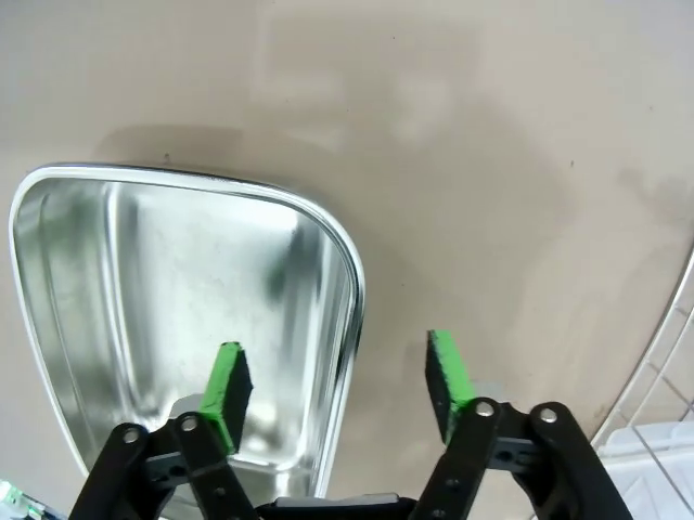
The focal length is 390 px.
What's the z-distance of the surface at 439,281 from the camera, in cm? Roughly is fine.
The surface at 439,281 sits 17cm from the camera.

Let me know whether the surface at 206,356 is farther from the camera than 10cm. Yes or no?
Yes.

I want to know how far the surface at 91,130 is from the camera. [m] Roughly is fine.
From where the picture was taken, the surface at 91,130 is about 0.14m away.

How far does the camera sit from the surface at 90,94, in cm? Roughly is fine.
The surface at 90,94 appears at a camera distance of 14cm.

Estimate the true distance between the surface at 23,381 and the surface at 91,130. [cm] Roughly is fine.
A string stretched from the surface at 23,381 to the surface at 91,130 would measure 21cm.

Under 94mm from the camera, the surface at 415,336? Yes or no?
No.

